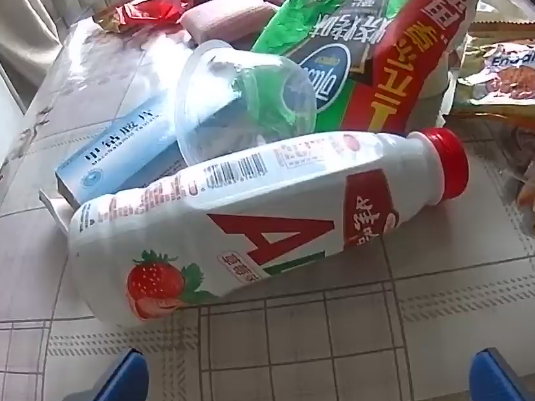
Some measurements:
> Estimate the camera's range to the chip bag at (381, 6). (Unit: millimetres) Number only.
225
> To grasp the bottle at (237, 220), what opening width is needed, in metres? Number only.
0.057
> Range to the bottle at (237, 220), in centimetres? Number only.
16.3
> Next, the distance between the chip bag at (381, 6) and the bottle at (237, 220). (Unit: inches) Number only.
7.0
